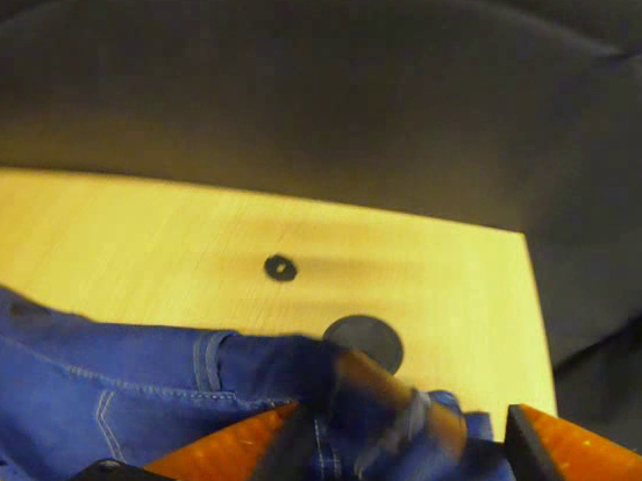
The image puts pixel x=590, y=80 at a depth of 15.2 centimeters.
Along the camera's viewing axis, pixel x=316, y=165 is 27.9 centimeters out.
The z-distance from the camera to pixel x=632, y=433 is 28.8 centimeters.
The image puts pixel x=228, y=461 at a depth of 9.0 centimeters.
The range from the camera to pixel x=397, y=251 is 31.9 centimeters.
